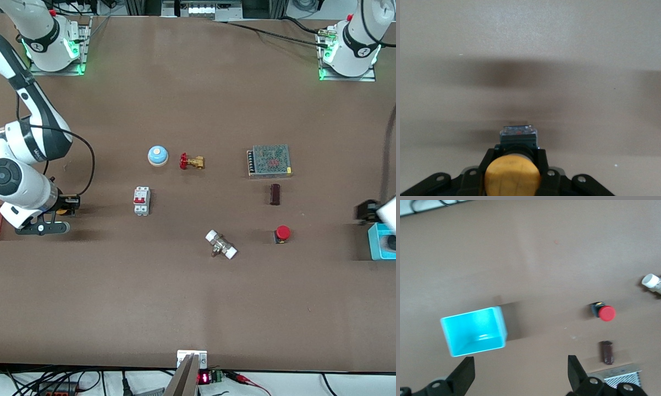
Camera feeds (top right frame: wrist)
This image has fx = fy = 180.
<question>delta depth the point at column 466, row 57 vs the yellow button at pixel column 512, row 177?</question>
<answer>With the yellow button at pixel column 512, row 177 set to zero depth, the point at column 466, row 57 sits at 75 millimetres.</answer>
<question>Please report the distance between the lens and the point at column 500, row 74.</question>
<answer>The distance between the lens and the point at column 500, row 74 is 193 millimetres.</answer>
<question>Please report the distance between the lens and the point at column 515, row 100.</question>
<answer>Looking through the camera, the point at column 515, row 100 is about 201 millimetres away.</answer>
<question>Which is the more faraway one, the point at column 458, row 24 or the point at column 435, row 193?</question>
<answer>In terms of distance to the camera, between the point at column 458, row 24 and the point at column 435, row 193 the larger belongs to the point at column 458, row 24.</answer>
<question>Quick one: the point at column 615, row 32 or the point at column 497, row 173, which is farther out from the camera?</question>
<answer>Seen from the camera, of the point at column 497, row 173 and the point at column 615, row 32 the further one is the point at column 615, row 32.</answer>
<question>Taking depth into account, what's the distance between the point at column 615, row 32 and the yellow button at pixel column 512, row 177?</question>
<answer>The distance of the point at column 615, row 32 from the yellow button at pixel column 512, row 177 is about 176 millimetres.</answer>
<question>How far off is the point at column 435, row 193 from the point at column 497, row 173?</question>
<answer>Going straight from the point at column 497, row 173 to the point at column 435, row 193 covers 36 millimetres.</answer>
